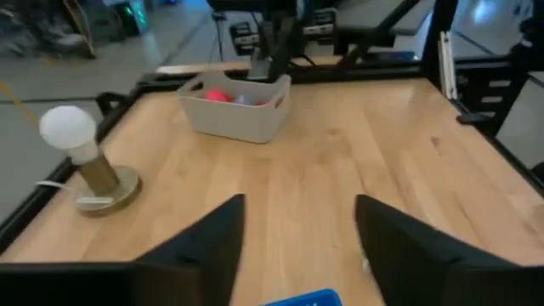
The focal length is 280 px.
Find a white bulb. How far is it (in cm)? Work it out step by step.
Pixel: (66, 123)
Edge pixels: (60, 149), (87, 113)
Apparent span = sqrt((87 - 60)^2 + (149 - 113)^2) = 45 px
Real span: about 5.5 cm
Depth = focal length * real span / apparent span = 280 * 5.5 / 45 = 34.2 cm
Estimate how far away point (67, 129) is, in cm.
34.1
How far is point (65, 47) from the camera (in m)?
3.766
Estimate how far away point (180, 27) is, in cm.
457.6
